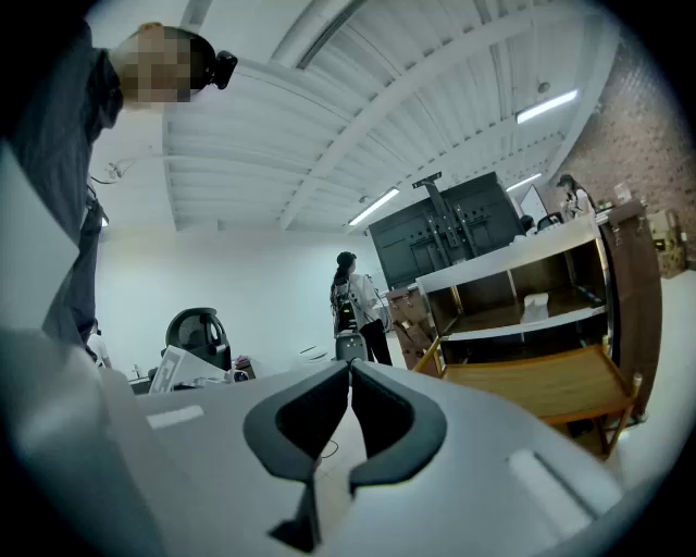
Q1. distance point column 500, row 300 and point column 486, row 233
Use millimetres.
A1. 536

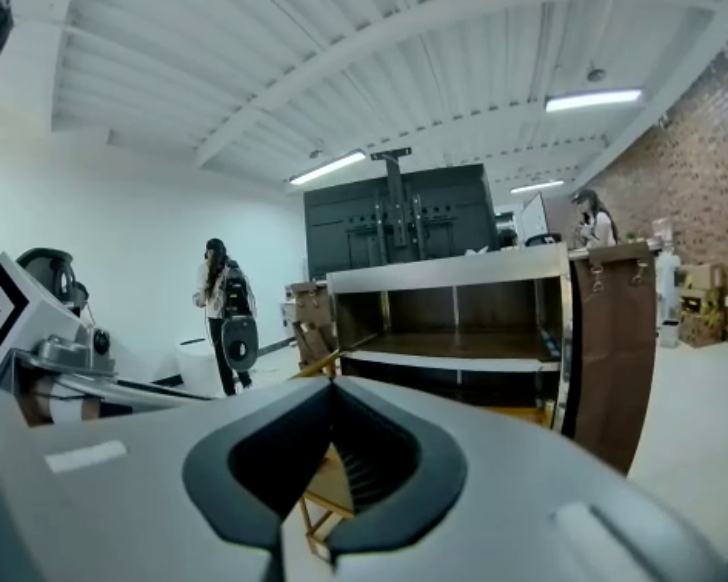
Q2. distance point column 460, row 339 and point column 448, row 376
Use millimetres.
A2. 296

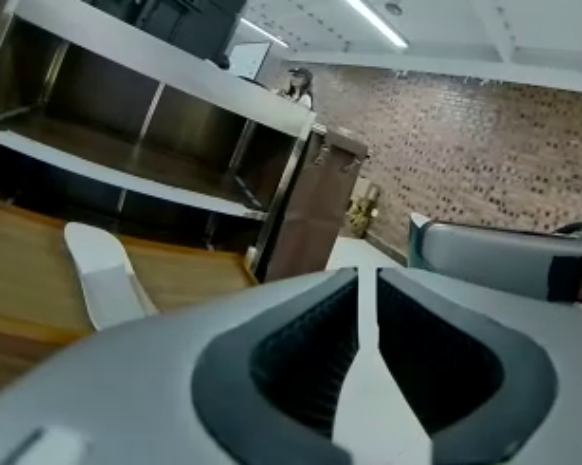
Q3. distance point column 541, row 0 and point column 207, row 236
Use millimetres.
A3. 3113

